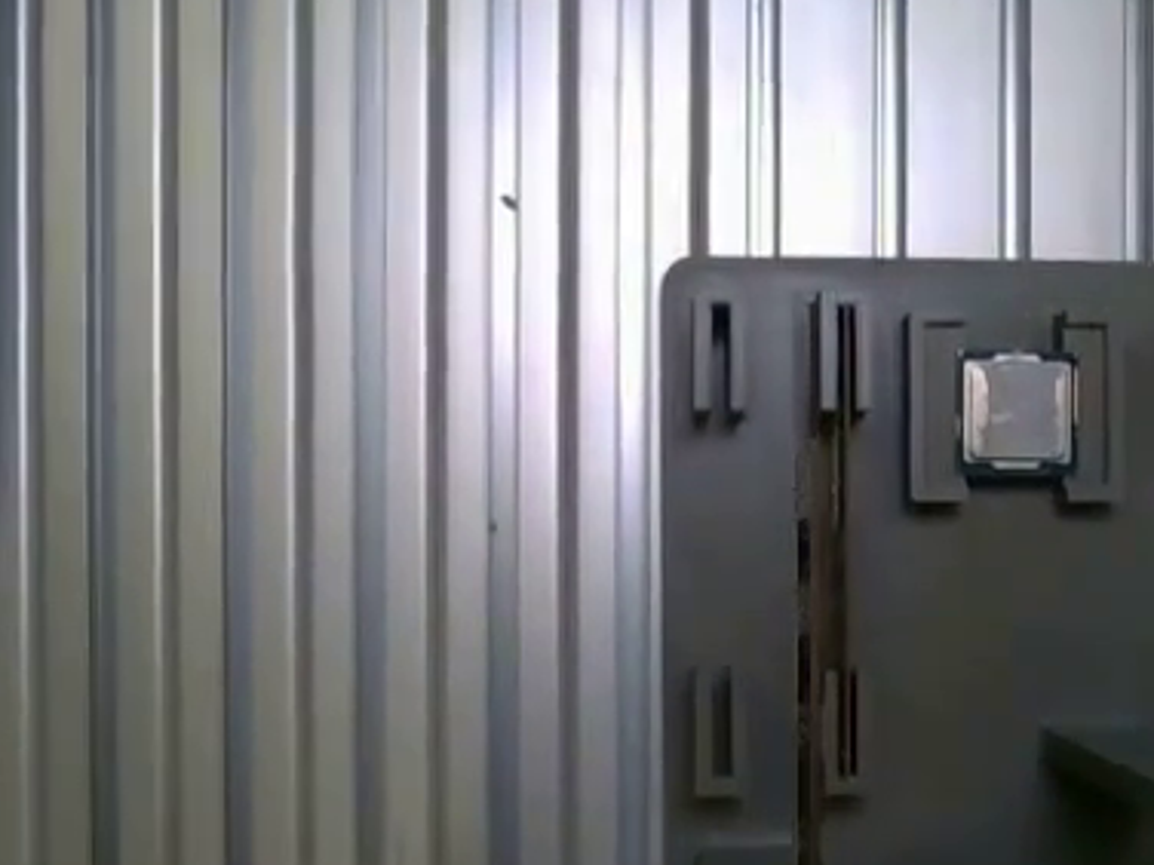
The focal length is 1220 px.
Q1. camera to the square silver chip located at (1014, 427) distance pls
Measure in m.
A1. 0.357 meters

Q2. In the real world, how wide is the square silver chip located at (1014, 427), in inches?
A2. 1.3 inches

